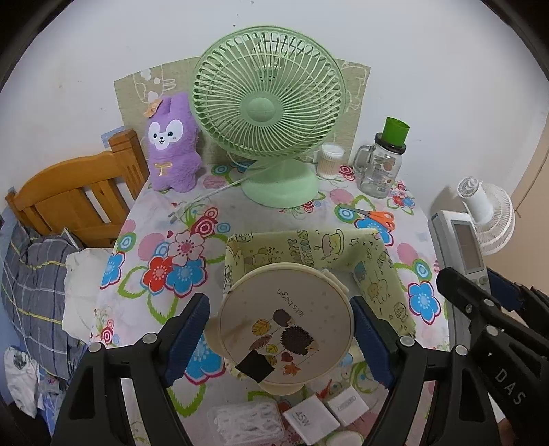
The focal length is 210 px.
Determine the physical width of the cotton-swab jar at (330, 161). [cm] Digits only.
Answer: 6
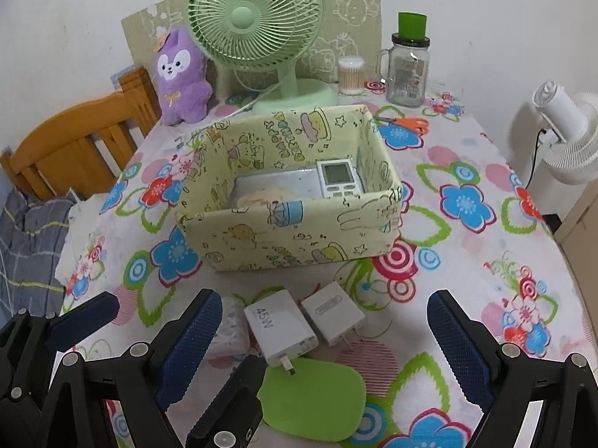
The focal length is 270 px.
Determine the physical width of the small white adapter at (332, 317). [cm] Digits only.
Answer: 4
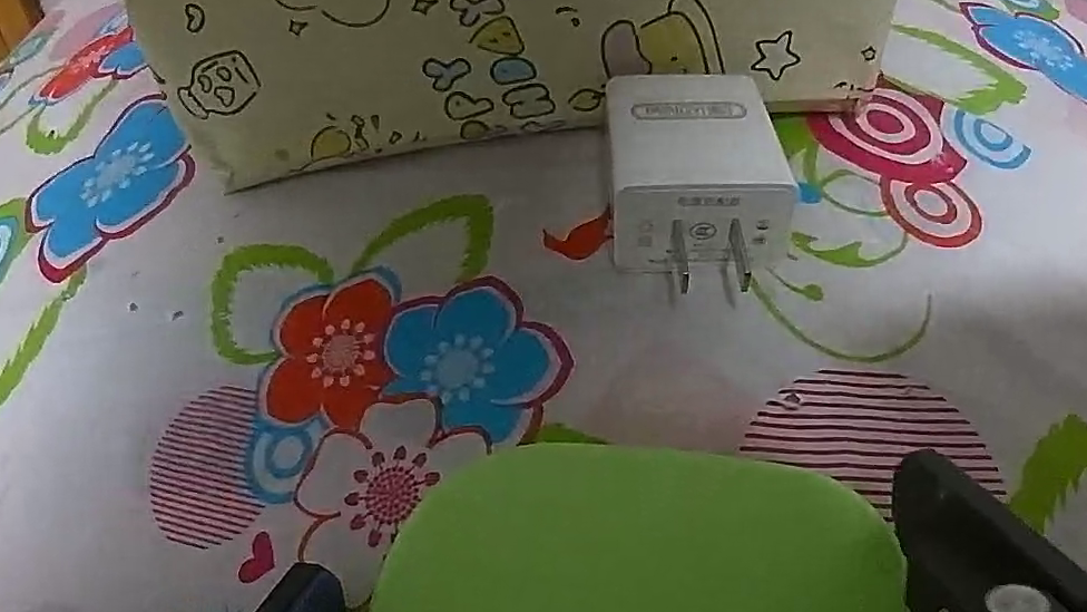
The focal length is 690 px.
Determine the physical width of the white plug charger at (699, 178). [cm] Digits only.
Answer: 4
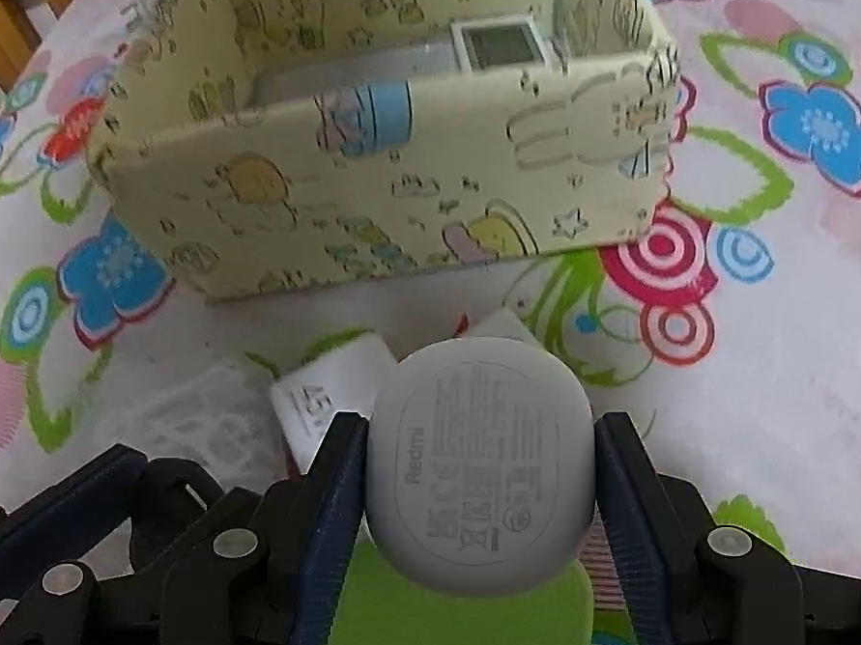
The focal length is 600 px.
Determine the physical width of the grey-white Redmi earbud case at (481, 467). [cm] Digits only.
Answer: 4
